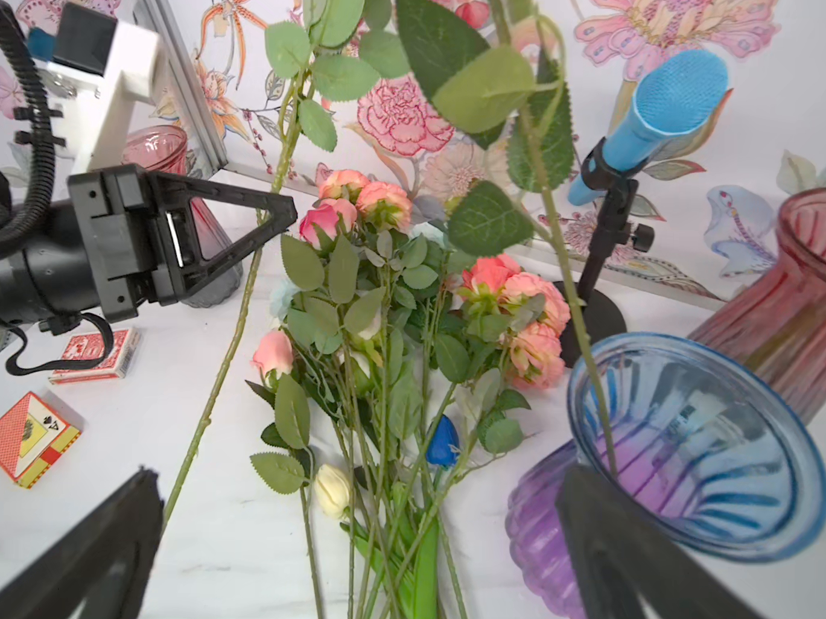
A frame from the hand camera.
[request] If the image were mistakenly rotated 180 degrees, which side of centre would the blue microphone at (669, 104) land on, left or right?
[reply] Left
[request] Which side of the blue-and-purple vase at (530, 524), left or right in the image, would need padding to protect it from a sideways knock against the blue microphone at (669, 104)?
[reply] Right
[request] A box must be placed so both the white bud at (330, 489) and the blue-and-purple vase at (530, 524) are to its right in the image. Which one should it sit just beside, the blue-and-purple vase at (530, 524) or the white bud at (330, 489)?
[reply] The white bud
